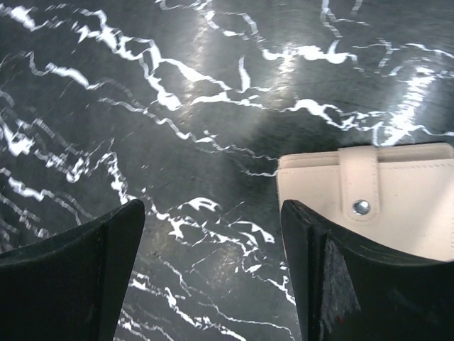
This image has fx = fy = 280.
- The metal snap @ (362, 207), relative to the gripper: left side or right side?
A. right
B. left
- A.
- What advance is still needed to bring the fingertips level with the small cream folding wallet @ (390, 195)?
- 1.2 cm.
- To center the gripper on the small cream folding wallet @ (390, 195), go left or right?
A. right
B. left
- A.
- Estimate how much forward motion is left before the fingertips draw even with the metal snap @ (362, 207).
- 1.0 cm.
